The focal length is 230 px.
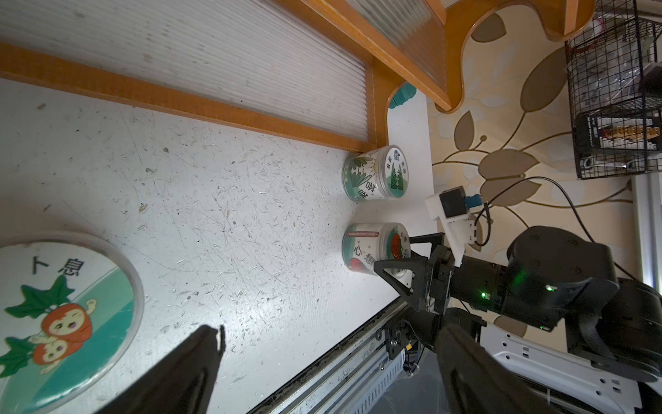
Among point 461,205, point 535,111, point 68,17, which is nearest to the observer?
point 68,17

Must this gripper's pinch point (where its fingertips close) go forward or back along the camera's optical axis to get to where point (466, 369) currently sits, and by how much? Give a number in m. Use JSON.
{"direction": "back", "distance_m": 0.017}

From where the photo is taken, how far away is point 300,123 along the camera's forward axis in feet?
1.129

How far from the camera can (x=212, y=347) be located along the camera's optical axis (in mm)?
94

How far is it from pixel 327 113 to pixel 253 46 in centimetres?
13.7

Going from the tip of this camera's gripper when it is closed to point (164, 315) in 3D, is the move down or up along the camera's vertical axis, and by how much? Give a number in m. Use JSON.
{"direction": "down", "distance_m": 0.046}

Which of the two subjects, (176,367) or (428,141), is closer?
(176,367)

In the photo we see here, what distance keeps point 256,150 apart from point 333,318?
0.880ft

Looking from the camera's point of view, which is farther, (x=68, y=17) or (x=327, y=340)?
(x=327, y=340)

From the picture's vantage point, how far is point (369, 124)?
1.525 feet

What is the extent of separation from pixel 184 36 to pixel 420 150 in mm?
577

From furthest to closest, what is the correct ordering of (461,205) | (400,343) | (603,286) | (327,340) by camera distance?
1. (400,343)
2. (327,340)
3. (461,205)
4. (603,286)

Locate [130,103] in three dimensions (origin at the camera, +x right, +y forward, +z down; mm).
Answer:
(-174, 200, -83)

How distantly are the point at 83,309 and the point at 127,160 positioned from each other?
129mm

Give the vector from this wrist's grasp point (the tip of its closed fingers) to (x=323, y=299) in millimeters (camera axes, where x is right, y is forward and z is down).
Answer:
(-11, 266, 86)

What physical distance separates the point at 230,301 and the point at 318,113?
280 millimetres

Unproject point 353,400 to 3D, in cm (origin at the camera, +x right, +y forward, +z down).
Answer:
(4.0, 39.2, 30.8)

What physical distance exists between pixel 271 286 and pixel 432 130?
72.9 centimetres

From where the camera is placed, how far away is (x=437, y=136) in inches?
30.55

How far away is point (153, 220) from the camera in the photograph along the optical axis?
0.214m

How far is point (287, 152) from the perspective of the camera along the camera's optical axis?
32.6cm

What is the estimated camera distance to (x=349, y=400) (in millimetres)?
385

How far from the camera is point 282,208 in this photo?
0.315 m

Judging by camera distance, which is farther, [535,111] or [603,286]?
[535,111]

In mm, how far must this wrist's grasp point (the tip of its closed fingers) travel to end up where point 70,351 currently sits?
137

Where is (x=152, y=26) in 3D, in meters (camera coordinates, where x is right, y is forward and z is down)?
(-0.170, 0.221, -0.161)

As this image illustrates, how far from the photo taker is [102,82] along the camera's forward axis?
18.5cm
